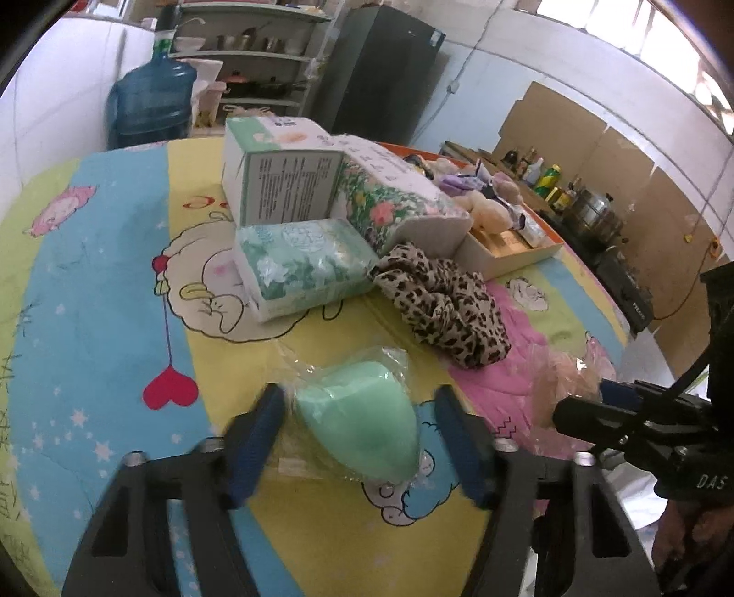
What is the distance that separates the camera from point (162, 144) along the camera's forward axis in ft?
0.79

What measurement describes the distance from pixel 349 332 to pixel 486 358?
0.09 metres

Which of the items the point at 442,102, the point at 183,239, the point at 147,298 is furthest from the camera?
the point at 442,102

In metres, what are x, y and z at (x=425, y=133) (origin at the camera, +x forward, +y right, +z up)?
(1.901, 0.506, 1.444)

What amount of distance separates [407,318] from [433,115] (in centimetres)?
232.0

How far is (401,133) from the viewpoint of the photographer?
1.95 meters

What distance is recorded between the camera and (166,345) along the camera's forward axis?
0.12m

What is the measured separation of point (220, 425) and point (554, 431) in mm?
160

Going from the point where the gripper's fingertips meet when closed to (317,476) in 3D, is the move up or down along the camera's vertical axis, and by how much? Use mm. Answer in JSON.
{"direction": "down", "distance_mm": 35}

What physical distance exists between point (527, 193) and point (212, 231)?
138.6cm

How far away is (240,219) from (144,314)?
0.285 ft

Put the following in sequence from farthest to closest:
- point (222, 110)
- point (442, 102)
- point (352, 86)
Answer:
point (442, 102)
point (352, 86)
point (222, 110)

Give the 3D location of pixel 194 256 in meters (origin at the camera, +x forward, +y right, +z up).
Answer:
(0.156, -0.107, 0.037)

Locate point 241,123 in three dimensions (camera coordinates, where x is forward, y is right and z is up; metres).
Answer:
(0.161, -0.088, 0.140)

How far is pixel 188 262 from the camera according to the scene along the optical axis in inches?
5.97

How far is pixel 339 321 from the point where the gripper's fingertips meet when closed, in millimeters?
47

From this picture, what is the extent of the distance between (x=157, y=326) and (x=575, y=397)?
212mm

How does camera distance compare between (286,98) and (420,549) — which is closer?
(420,549)

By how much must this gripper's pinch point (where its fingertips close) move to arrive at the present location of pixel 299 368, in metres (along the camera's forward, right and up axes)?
(0.006, -0.031, 0.008)

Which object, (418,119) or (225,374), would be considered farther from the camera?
(418,119)

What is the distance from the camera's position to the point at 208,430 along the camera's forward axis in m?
0.10

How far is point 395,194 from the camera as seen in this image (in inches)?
6.53

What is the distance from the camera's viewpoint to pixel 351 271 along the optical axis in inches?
6.08

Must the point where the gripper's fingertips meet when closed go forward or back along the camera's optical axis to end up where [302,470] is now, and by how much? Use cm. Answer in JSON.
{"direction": "back", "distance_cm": 2.5}

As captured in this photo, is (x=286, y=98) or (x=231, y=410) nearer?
(x=231, y=410)

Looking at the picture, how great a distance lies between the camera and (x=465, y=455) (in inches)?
3.11

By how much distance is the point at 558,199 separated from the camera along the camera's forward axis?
1.17m
